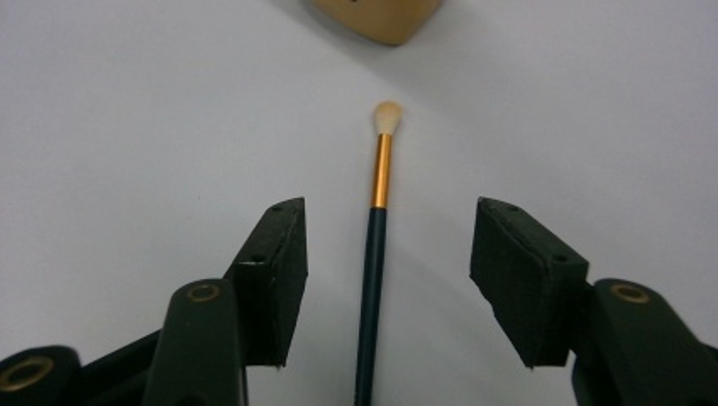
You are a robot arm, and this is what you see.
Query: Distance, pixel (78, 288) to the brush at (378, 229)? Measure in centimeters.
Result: approximately 12.3 centimeters
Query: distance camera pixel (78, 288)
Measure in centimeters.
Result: approximately 14.7 centimeters
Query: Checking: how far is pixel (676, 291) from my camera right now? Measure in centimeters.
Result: approximately 15.2 centimeters
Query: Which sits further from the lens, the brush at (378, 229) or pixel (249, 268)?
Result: the brush at (378, 229)
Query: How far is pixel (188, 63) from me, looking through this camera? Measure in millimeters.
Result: approximately 181 millimeters
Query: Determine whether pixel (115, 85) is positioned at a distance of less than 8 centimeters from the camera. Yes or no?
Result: no
